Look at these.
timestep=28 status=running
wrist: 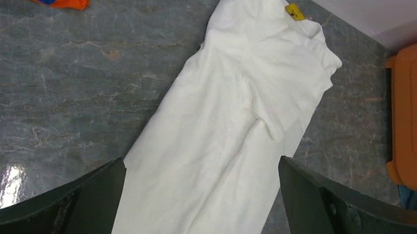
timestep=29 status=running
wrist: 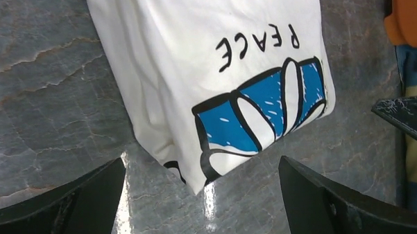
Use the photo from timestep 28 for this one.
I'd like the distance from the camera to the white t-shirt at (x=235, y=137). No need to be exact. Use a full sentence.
The estimated depth of the white t-shirt at (x=235, y=137) from the camera is 43 cm.
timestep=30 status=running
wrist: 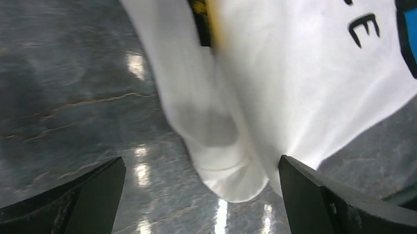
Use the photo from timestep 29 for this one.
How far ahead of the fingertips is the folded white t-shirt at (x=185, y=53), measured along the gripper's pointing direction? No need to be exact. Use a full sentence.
For the fingertips to be even with the folded white t-shirt at (x=185, y=53), the arm must advance 10 cm.
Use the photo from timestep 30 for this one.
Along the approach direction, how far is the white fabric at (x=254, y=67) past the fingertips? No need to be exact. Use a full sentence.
Along where the gripper points, the separation between its tips and the white fabric at (x=254, y=67) is 3 cm.
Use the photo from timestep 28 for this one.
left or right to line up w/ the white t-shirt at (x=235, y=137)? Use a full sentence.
With the gripper as reference, the white t-shirt at (x=235, y=137) sits to the right.
